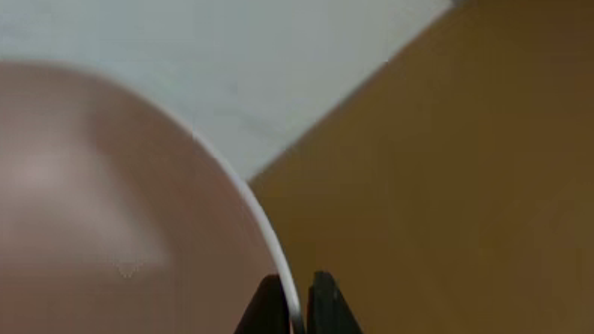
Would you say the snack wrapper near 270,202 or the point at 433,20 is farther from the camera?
not in view
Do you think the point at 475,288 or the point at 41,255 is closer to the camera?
the point at 41,255
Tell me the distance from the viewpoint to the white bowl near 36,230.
145 mm
